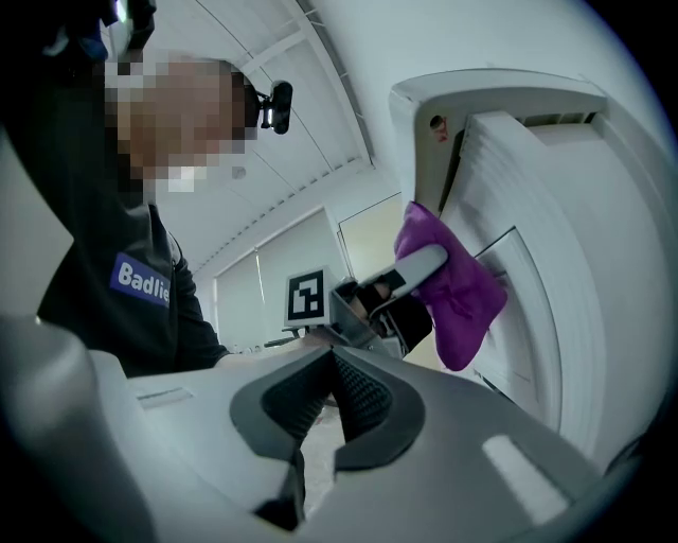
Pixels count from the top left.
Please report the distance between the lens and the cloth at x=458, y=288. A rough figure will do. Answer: About 14 centimetres.
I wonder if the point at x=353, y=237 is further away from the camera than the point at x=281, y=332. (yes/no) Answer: No.
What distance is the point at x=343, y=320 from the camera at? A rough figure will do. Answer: About 15 centimetres.
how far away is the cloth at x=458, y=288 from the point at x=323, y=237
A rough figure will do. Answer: About 259 centimetres.
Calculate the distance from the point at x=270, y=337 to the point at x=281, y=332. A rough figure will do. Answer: About 28 centimetres.
